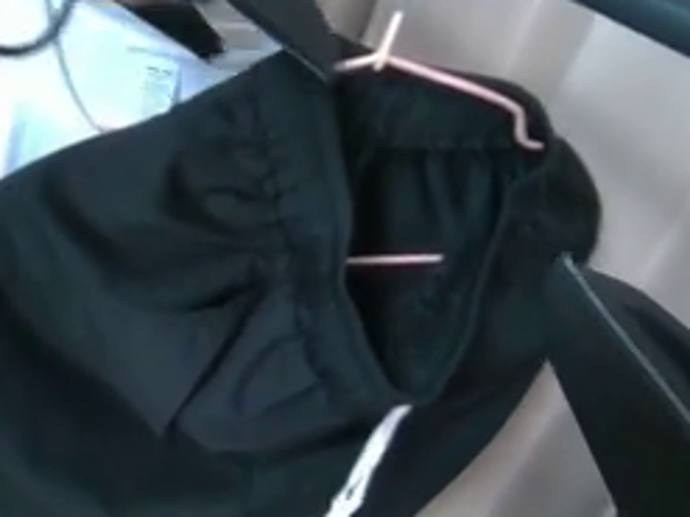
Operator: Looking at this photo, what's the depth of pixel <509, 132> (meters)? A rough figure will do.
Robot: approx. 0.54 m
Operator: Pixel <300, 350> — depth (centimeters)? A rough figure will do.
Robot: approx. 52 cm
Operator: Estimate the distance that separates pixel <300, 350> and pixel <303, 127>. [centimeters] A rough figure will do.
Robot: approx. 13 cm
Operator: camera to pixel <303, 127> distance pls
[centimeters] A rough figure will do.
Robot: approx. 49 cm
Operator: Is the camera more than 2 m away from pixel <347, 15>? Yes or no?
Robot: no
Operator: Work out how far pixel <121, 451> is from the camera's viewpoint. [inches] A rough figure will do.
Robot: approx. 22 in
